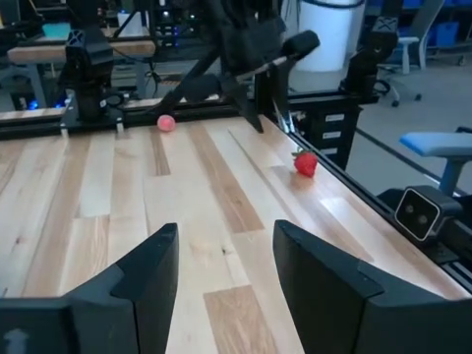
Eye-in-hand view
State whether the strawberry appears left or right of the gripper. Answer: Right
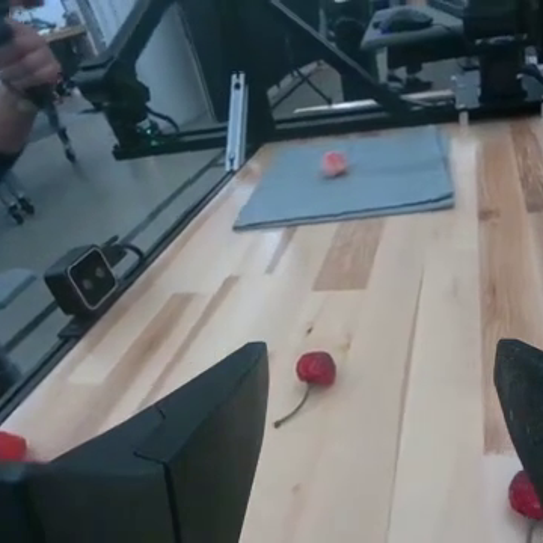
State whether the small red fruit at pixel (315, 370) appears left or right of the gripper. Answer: Left
